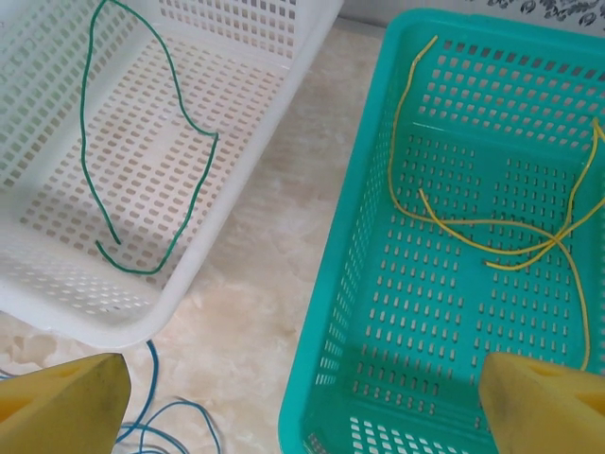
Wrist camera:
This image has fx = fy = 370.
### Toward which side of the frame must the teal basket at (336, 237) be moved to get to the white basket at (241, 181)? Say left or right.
left

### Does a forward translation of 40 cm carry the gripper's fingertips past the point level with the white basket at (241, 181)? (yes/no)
yes

